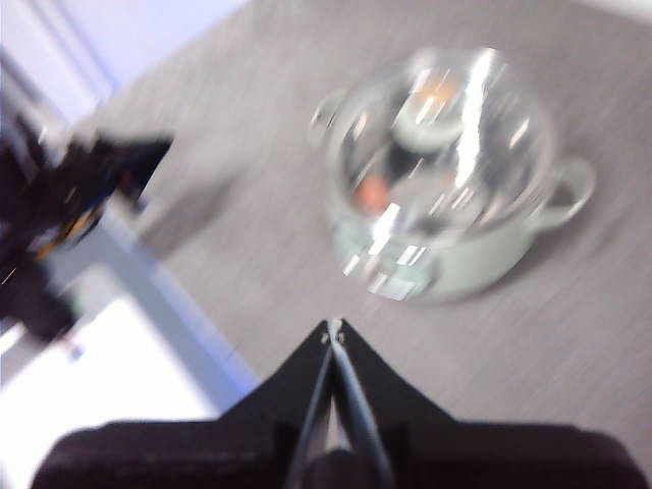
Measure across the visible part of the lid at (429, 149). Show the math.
Physical size ≈ 23.0 cm
Endpoints: (337, 195), (535, 99)
Apparent size = sqrt((535 - 337)^2 + (195 - 99)^2) = 220 px
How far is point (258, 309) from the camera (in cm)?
57.1
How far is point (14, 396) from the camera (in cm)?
55.3
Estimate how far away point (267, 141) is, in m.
0.726
